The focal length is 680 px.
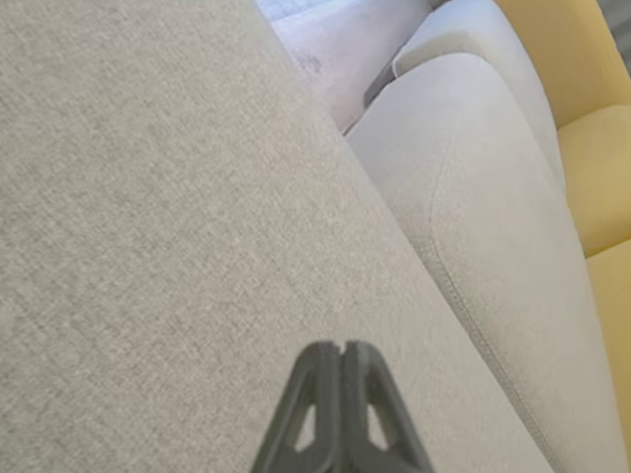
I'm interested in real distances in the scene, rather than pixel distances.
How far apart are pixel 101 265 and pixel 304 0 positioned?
1.682 meters

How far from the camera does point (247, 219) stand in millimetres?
267

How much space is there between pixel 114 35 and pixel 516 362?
0.530m

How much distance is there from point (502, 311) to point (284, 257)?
44.5 cm

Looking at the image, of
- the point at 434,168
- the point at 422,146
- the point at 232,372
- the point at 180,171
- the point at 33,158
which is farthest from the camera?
the point at 422,146

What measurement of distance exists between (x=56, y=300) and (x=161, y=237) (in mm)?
50

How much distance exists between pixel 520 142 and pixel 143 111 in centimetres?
110.2

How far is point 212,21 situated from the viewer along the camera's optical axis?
333mm

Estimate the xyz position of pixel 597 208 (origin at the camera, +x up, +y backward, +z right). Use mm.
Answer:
(75, -1832, 765)

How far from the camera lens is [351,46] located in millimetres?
1960

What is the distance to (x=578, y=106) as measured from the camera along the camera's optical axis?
265.4 centimetres

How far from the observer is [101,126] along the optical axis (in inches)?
8.71

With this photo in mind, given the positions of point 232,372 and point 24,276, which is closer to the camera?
point 24,276

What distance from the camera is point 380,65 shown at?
2.155m

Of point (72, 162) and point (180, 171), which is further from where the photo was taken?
point (180, 171)

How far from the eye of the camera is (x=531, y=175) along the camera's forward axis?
1.132 meters

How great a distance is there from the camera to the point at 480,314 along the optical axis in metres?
0.642

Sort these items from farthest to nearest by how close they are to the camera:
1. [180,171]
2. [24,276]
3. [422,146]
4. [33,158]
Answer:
[422,146], [180,171], [33,158], [24,276]

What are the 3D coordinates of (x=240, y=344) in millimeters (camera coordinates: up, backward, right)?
(-36, -225, -25)

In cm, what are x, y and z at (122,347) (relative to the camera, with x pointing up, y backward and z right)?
(-3.0, -18.4, -5.2)

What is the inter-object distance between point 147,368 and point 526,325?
0.577 m

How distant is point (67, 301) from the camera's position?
177mm

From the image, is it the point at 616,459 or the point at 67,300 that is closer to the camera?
the point at 67,300
